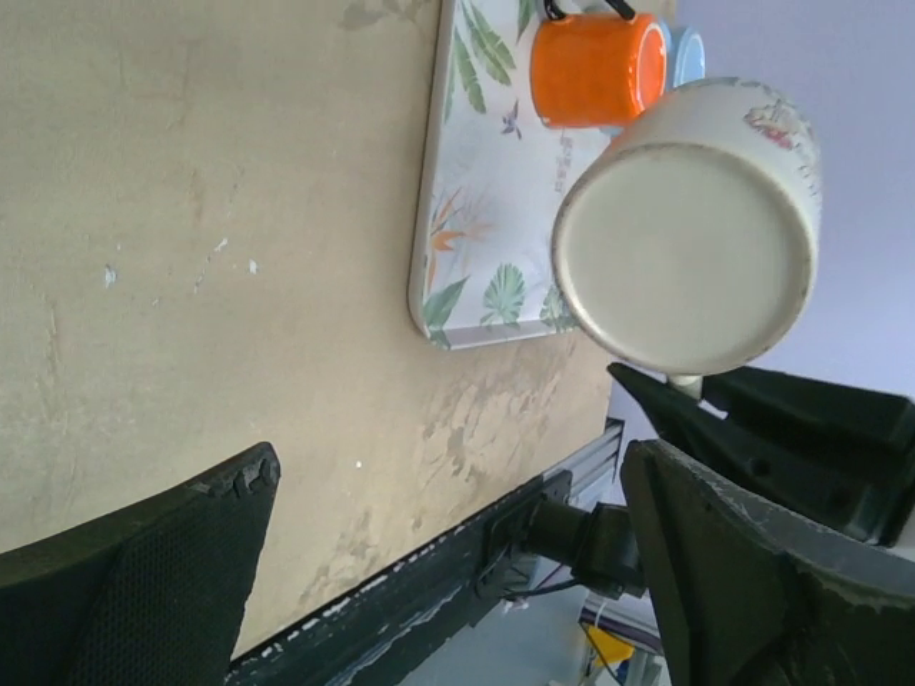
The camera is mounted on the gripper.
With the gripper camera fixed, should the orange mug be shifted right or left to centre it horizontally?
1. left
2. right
1. left

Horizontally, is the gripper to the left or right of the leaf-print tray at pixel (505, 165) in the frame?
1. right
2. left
2. left

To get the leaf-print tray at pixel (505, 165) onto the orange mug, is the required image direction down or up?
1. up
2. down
1. up

